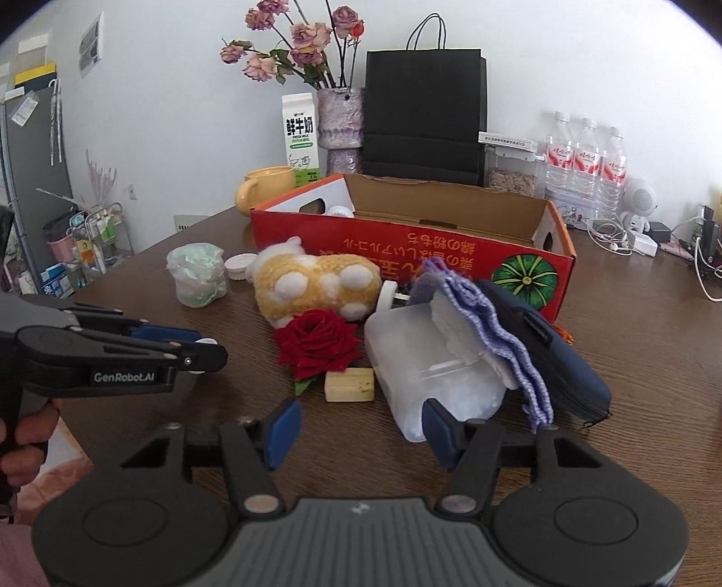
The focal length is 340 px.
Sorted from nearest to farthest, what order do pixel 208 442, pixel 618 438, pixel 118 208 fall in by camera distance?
pixel 208 442 → pixel 618 438 → pixel 118 208

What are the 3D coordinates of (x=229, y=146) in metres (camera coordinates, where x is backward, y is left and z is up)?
(-0.939, 0.441, 0.598)

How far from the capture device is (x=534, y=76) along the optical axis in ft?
1.612

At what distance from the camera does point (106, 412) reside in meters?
0.198

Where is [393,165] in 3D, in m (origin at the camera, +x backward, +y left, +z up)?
(-0.656, -0.066, 0.341)

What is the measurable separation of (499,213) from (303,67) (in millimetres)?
594

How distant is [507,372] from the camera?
0.476 feet

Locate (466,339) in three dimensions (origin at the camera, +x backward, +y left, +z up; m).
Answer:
(-0.171, -0.055, -0.007)

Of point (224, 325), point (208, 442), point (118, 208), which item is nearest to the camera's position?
point (208, 442)

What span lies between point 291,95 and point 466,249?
2.067ft

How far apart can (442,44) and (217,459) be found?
0.826m

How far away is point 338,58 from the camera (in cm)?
60.1

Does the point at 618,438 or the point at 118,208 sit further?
the point at 118,208

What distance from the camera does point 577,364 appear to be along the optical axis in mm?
154

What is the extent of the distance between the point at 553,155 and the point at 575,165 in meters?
0.051

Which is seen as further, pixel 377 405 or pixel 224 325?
pixel 224 325

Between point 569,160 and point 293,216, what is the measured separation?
0.578 meters

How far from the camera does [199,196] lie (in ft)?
3.675

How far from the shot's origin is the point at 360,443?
187 millimetres

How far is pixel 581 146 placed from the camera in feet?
1.655

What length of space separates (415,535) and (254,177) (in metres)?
0.589

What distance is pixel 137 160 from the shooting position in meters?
1.176

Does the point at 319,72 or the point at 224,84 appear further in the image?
the point at 224,84
